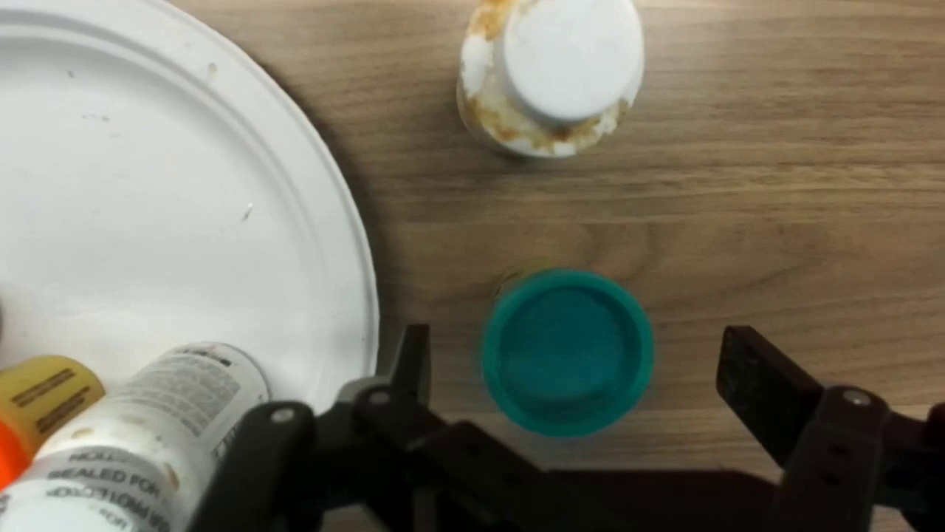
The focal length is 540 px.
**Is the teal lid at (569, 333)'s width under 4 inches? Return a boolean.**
true

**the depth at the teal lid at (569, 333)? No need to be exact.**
about 16 centimetres

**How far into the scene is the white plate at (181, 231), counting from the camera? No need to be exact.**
about 20 centimetres

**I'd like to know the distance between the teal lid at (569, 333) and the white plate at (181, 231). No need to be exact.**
about 14 centimetres

